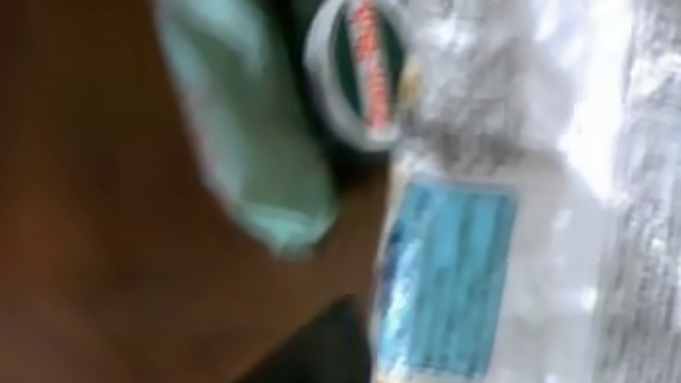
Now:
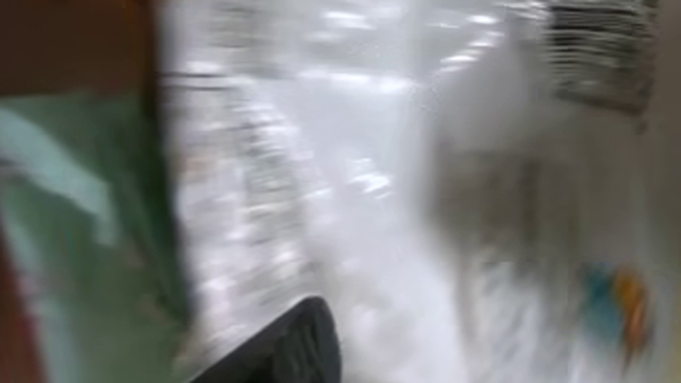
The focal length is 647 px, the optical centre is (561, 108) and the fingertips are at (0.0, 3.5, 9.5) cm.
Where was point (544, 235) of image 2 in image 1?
out of view
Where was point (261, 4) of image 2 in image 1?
out of view
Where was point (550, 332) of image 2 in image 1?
out of view
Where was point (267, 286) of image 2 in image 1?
[479, 55]
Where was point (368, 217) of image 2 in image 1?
out of view
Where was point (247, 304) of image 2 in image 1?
[460, 69]
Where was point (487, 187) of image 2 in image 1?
out of view
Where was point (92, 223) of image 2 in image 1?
[243, 55]
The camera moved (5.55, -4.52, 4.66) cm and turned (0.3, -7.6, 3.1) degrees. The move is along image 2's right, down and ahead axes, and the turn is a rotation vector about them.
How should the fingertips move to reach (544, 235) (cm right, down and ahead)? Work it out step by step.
Match in image 1: out of view, so can't triangulate
Depth by eye ≈ 9.6 cm
Right of the camera = (x - centre x) × depth / focal length = (544 - 561) × 9.6 / 647 = -0.3 cm
Down from the camera = (y - centre y) × depth / focal length = (235 - 108) × 9.6 / 647 = 1.9 cm
From the fingertips = (right, down, depth) - fingertips = (-0.3, 1.9, 9.6) - (0.0, 3.5, 9.5) = (-0.3, -1.6, 0.1) cm
Between the fingers? maybe
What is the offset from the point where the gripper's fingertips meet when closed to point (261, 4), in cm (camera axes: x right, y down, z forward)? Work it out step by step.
Match in image 1: out of view, so can't triangulate
Depth by eye ≈ 10.2 cm
Right of the camera = (x - centre x) × depth / focal length = (261 - 561) × 10.2 / 647 = -4.7 cm
Down from the camera = (y - centre y) × depth / focal length = (4 - 108) × 10.2 / 647 = -1.6 cm
From the fingertips = (right, down, depth) - fingertips = (-4.7, -1.6, 10.2) - (0.0, 3.5, 9.5) = (-4.7, -5.1, 0.7) cm
Between the fingers? no
